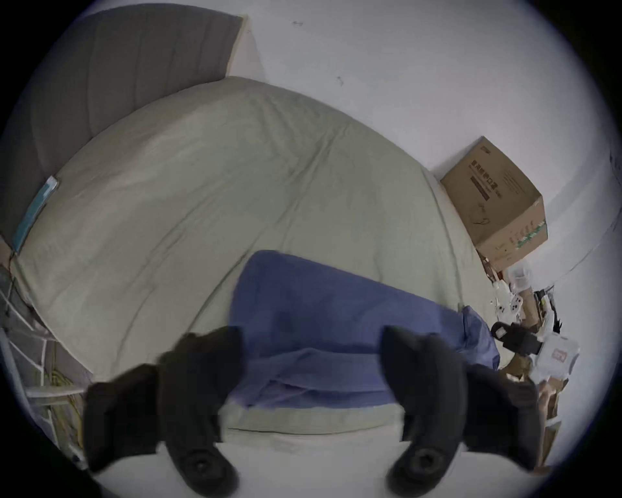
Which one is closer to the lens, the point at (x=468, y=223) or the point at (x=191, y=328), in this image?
The point at (x=191, y=328) sits closer.
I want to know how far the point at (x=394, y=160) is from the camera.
Looks like 0.668 meters.
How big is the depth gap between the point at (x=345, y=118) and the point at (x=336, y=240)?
Approximately 0.468 meters.
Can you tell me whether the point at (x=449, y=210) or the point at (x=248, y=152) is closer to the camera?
Pretty sure it's the point at (x=248, y=152).
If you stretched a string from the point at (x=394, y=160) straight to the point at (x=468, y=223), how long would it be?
~0.598 meters
